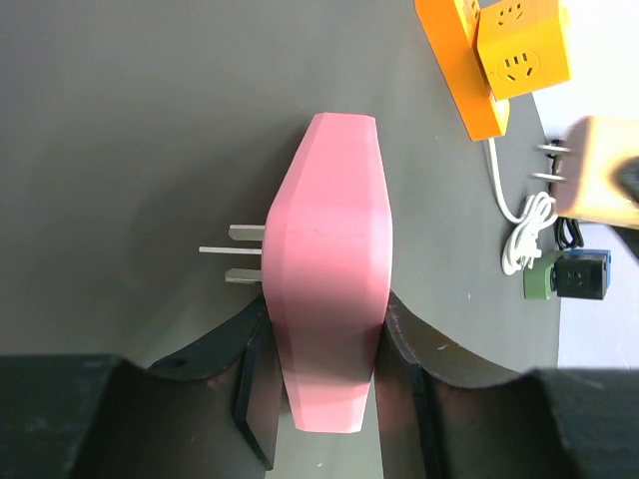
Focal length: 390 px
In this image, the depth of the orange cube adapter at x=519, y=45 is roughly 29 cm.
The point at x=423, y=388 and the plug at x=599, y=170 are 14 cm apart.
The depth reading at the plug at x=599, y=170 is 15 cm.
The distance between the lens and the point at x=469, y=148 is 40 cm.
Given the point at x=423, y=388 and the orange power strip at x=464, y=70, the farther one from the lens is the orange power strip at x=464, y=70.
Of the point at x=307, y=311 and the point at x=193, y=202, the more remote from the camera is the point at x=193, y=202.
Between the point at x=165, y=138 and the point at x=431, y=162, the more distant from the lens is the point at x=431, y=162.
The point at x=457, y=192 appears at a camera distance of 37 cm.
